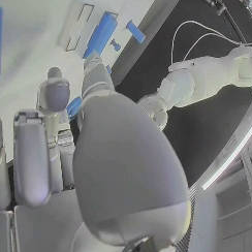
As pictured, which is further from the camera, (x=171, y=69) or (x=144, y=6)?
(x=171, y=69)

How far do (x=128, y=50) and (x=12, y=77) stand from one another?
0.417m

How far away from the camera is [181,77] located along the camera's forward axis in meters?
0.411

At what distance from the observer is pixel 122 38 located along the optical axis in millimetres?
306

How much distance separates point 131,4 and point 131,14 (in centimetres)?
3.1

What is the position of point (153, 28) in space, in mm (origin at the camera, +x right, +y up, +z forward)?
(131, 321, 536)

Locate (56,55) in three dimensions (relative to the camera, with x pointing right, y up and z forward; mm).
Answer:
(-89, 75, 156)

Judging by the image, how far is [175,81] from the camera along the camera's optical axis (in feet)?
1.338

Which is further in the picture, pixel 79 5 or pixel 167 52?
pixel 167 52

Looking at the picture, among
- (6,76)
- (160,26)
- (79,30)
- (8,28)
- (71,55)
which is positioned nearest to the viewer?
(8,28)

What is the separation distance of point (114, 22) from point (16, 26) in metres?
0.121

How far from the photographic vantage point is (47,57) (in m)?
0.144

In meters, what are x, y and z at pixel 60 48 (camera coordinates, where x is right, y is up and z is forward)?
(-0.082, 0.080, 0.155)

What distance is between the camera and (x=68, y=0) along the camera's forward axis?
0.108 metres

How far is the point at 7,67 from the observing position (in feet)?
0.323

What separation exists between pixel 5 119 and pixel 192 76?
489mm

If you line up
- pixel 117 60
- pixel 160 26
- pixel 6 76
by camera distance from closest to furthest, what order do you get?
pixel 6 76 < pixel 117 60 < pixel 160 26

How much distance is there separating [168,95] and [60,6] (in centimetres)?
36.1

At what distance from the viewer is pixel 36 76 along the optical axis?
0.150 meters

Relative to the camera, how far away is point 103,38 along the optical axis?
0.170 meters

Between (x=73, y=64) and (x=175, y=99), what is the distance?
31.5 cm

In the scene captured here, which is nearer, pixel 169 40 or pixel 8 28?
pixel 8 28

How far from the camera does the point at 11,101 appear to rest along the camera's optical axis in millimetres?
137
